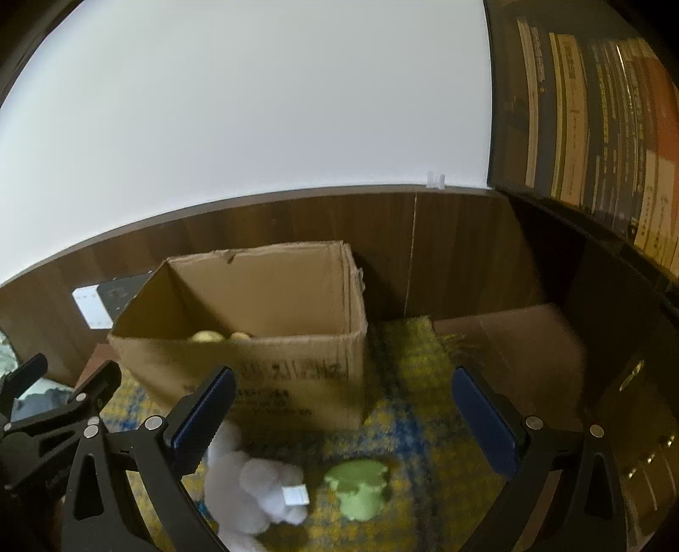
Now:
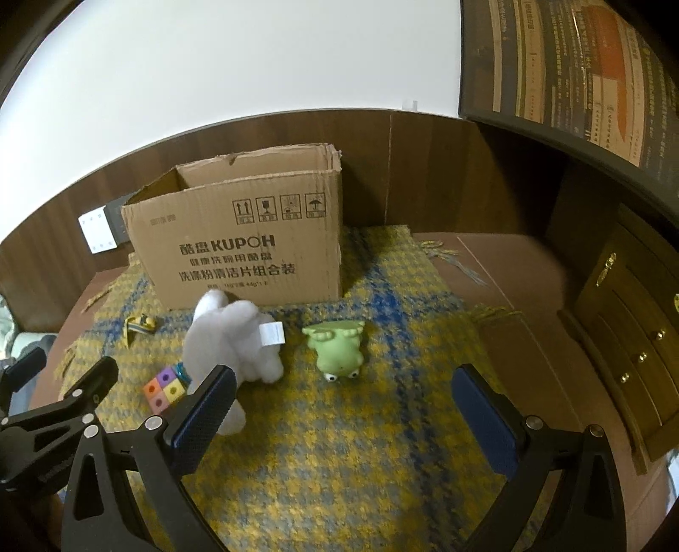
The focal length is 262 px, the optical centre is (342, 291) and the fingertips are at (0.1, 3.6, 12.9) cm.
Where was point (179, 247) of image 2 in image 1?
[182, 386]
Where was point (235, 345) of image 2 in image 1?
[259, 503]
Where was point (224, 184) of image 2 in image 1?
[227, 344]
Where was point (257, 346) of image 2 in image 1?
[282, 505]
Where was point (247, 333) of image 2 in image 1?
[271, 494]
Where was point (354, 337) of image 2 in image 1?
[377, 492]
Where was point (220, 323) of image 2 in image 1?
[242, 484]
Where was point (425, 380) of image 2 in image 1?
[443, 512]
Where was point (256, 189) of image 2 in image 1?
[264, 353]
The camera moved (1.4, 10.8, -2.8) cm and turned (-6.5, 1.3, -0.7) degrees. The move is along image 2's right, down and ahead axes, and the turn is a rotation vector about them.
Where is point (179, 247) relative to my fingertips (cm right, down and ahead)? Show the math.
Same point in image 1: (182, 386)
Lens distortion: too large to triangulate
Estimated depth ≈ 22.8 cm
Right of the camera ≈ -16.7 cm
Down from the camera ≈ -4.6 cm
Offset = (right, down, depth) − fingertips = (-16.7, -4.6, 22.8) − (0.1, 3.6, 12.9) = (-16.8, -8.2, 9.9) cm
Would the fingertips close on that exact spot? no
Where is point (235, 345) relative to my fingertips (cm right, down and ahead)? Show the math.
Same point in image 1: (259, 503)
Lens distortion: too large to triangulate
Estimated depth ≈ 19.4 cm
Right of the camera ≈ -8.6 cm
Down from the camera ≈ 4.3 cm
Offset = (right, down, depth) − fingertips = (-8.6, 4.3, 19.4) − (0.1, 3.6, 12.9) = (-8.7, 0.7, 6.5) cm
Would the fingertips close on that exact spot? no
